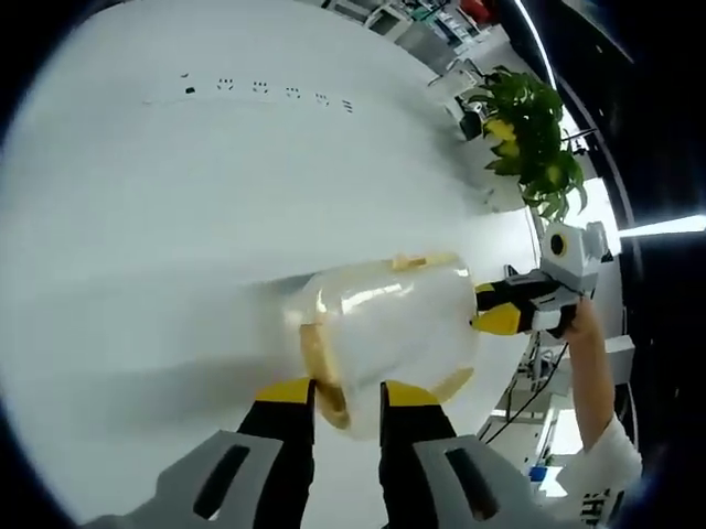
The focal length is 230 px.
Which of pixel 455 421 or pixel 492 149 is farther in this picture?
pixel 492 149

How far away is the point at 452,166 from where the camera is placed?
0.423 metres

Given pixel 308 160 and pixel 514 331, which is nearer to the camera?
pixel 514 331

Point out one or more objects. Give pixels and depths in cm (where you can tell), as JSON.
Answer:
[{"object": "near-end latch", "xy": [329, 398]}, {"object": "white table", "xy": [164, 219], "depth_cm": 12.8}, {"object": "potted green plant", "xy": [530, 138]}, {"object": "clear plastic container", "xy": [386, 321]}]

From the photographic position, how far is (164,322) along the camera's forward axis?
11.8 centimetres

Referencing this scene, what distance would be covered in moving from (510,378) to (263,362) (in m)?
0.598

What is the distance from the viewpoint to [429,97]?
0.490m

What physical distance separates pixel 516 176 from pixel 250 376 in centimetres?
57.8

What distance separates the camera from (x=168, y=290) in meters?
0.124

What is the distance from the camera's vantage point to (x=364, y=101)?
293 millimetres

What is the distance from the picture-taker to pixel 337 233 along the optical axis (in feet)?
0.710

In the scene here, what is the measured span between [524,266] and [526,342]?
28.2 cm

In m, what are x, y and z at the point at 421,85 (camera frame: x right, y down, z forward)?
(0.213, -0.549, 0.493)

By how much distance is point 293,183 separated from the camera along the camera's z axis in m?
0.198

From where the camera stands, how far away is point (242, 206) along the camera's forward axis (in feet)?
0.548

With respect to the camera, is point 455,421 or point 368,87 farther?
point 368,87

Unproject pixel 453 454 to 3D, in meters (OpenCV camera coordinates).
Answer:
(0.030, 0.052, 0.047)

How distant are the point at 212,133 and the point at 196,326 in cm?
16.5
